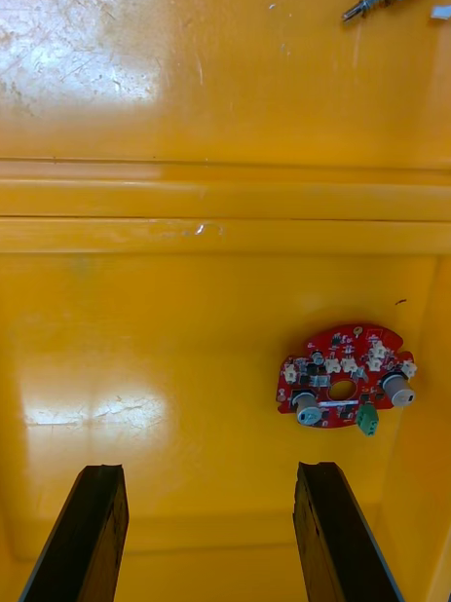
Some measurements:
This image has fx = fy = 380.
Input: I'm checking: the spot at <51, 321> further than 4 in from the camera? Reply YES or NO.
Output: YES.
Input: Distance between the spot at <401, 212> and the spot at <12, 449> please
Measure in inches. A rough figure will do.
Output: 11
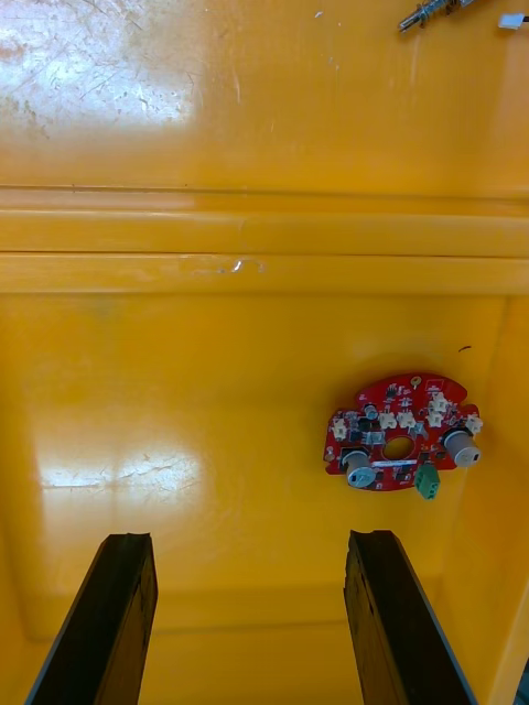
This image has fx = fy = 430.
Input: I'm checking: the spot at <38, 98> further than 4 in from the camera? Reply YES or NO.
Output: YES.
Input: Distance between the spot at <374, 137> and the spot at <158, 345> please
Measure in inches. A rough figure will do.
Output: 6
